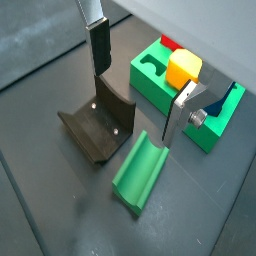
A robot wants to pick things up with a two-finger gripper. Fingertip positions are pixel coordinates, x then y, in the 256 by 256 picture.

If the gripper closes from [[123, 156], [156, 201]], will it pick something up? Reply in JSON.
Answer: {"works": true}

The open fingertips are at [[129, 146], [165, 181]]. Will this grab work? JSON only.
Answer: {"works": true}

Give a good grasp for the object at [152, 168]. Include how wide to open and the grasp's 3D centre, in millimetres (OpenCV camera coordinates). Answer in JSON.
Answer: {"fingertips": [[123, 158], [159, 189]], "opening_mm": 80, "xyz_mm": [29, 65, 293]}

